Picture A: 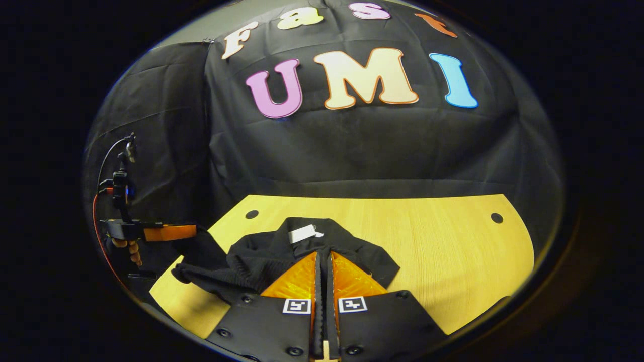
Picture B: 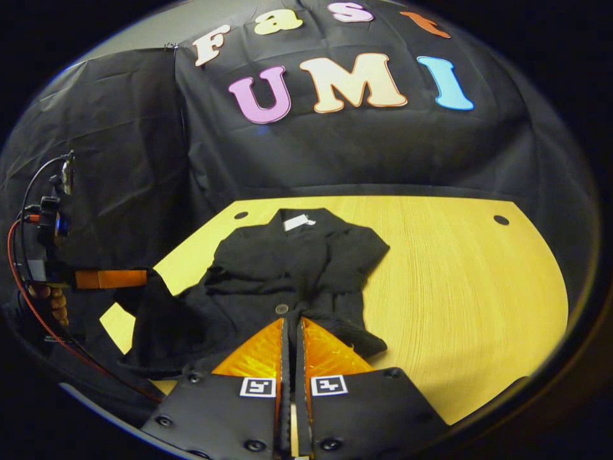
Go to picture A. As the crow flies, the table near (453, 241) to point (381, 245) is 19.3 cm.
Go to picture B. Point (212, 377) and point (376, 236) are 42.9 cm apart.
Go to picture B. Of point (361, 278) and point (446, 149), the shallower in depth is point (361, 278).
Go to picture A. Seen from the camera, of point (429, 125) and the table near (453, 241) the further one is point (429, 125).
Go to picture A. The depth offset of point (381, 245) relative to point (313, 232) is -7.8 cm.
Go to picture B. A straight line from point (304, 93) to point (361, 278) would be 81.0 cm long.
